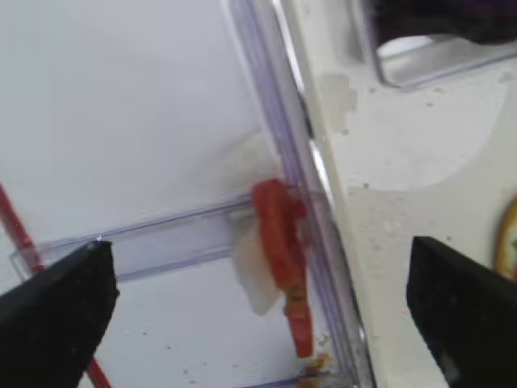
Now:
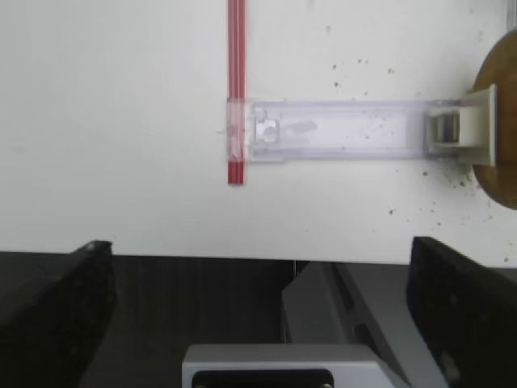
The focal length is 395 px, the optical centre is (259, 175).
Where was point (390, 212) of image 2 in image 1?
out of view
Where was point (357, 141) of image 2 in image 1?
out of view
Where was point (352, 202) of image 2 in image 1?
out of view
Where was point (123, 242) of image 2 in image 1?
out of view
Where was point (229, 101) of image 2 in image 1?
out of view
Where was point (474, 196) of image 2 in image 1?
out of view
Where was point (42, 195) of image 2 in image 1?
out of view
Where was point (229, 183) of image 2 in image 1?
out of view
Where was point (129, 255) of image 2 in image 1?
out of view
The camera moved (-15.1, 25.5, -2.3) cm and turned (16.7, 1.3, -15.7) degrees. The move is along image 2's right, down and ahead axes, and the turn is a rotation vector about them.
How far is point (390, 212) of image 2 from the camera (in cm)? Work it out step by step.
Same point in image 1: out of view, so can't triangulate
Estimated depth ≈ 25.0 cm
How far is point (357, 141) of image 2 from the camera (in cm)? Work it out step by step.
Same point in image 1: out of view, so can't triangulate
Estimated depth ≈ 24.8 cm
